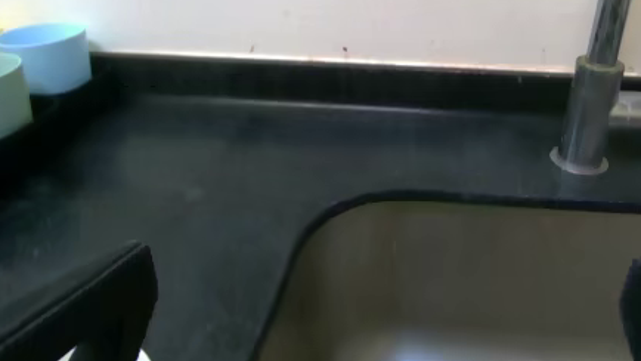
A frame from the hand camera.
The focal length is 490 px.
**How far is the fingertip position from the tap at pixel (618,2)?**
Approximately 13 inches.

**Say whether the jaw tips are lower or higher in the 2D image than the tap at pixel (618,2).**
Lower.

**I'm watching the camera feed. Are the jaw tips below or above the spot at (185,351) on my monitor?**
Above.

